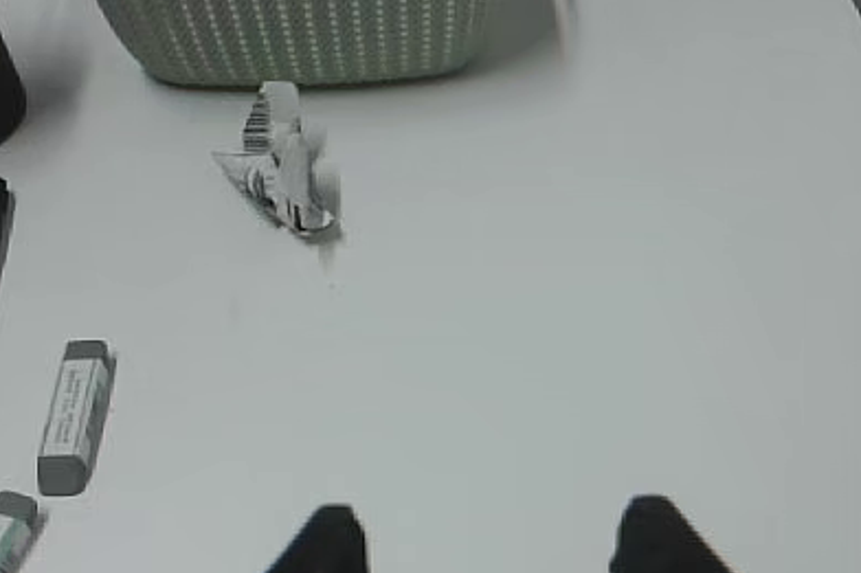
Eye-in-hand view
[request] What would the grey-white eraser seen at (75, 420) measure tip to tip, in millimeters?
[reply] 61mm.
